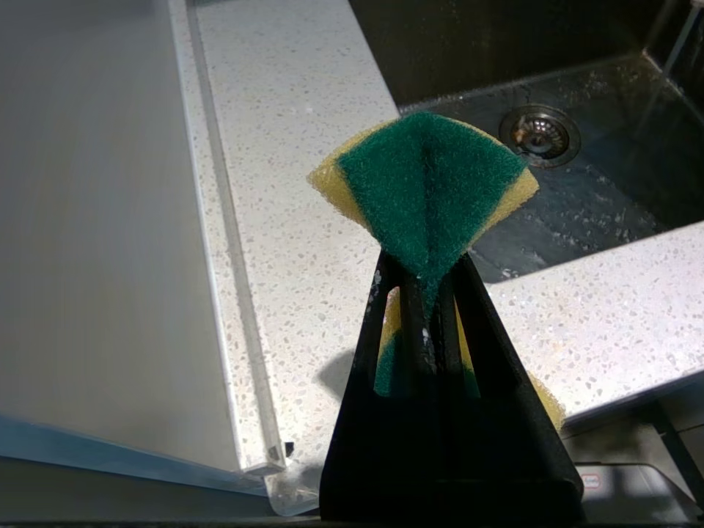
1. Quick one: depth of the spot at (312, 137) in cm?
Approximately 42 cm.
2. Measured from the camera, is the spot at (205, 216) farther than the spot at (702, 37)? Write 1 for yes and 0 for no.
0
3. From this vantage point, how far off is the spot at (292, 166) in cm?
40 cm from the camera.
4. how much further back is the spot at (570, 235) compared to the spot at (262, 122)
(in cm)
Something like 17 cm.
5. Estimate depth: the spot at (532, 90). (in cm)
About 72 cm from the camera.
